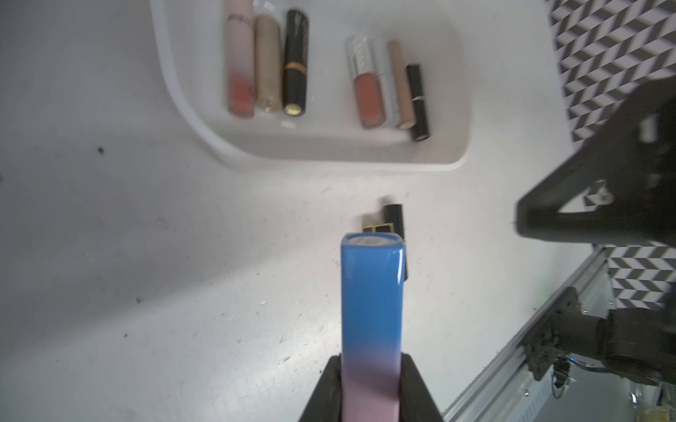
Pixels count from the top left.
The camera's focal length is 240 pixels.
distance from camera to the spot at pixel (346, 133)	244 mm
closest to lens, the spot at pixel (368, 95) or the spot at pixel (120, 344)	the spot at pixel (120, 344)
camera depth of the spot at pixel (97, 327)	150 mm
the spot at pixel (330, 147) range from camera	234 mm
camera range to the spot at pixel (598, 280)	535 mm
